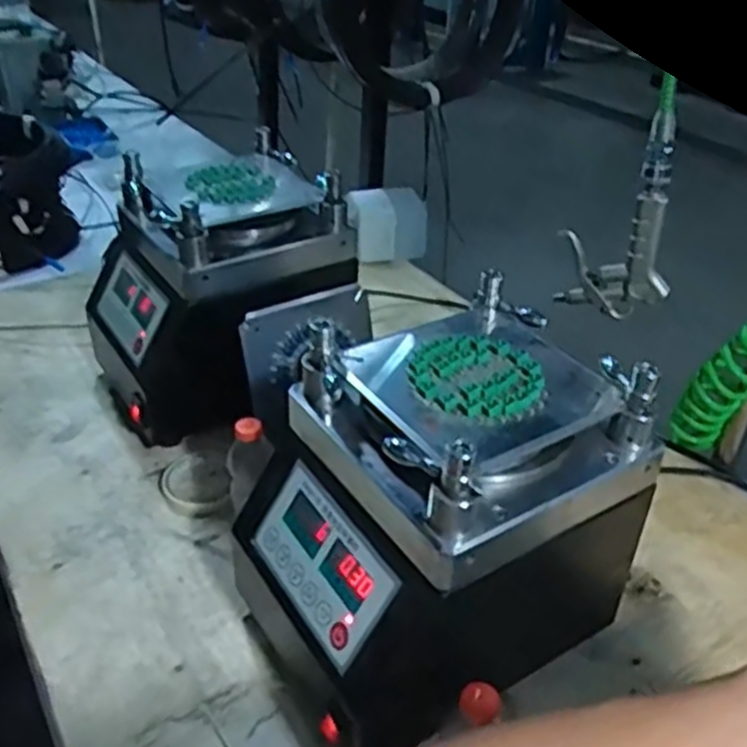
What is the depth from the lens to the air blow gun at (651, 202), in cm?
65.0
